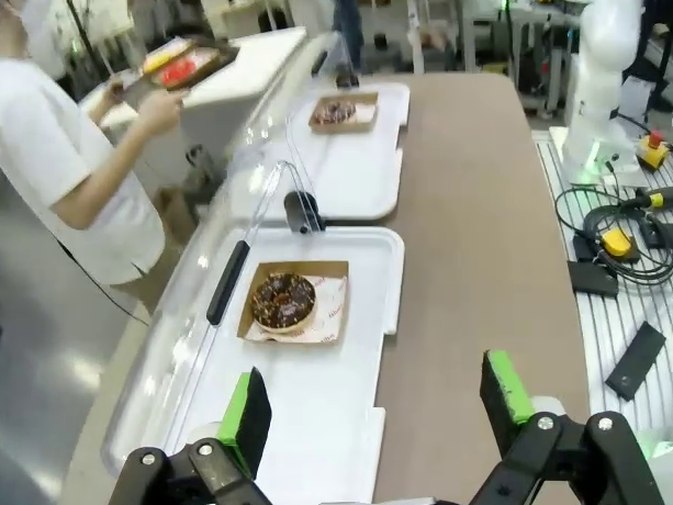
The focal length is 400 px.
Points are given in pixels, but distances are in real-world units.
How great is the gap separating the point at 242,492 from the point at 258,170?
0.438 metres

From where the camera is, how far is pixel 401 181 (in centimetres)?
70.3

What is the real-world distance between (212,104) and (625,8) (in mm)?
1144

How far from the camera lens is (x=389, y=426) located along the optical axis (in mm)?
435

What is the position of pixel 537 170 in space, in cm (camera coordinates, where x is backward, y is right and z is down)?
(-66.2, 37.0, -15.1)

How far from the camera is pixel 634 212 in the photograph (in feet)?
2.318

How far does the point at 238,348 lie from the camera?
53.3 centimetres

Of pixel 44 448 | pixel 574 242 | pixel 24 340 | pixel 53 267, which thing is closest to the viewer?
pixel 574 242

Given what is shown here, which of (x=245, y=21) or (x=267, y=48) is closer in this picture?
(x=267, y=48)

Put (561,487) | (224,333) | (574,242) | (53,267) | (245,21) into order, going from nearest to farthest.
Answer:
(561,487), (224,333), (574,242), (53,267), (245,21)

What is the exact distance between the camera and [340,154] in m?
0.775

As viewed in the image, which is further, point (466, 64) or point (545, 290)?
point (466, 64)

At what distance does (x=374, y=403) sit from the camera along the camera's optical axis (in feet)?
1.496

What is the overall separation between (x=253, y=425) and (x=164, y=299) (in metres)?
0.315

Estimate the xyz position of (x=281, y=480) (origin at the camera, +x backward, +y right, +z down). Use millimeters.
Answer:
(-407, -64, 263)

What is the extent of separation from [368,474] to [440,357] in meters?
0.174

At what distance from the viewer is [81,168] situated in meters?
0.588

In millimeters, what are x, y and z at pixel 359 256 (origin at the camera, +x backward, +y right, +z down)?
(-596, 34, 6)

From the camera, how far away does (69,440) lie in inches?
52.94

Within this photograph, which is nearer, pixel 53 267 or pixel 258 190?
pixel 258 190

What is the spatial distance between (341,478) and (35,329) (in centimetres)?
222.7

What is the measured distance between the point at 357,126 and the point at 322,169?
0.134 m

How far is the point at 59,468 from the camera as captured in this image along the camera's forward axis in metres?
1.262
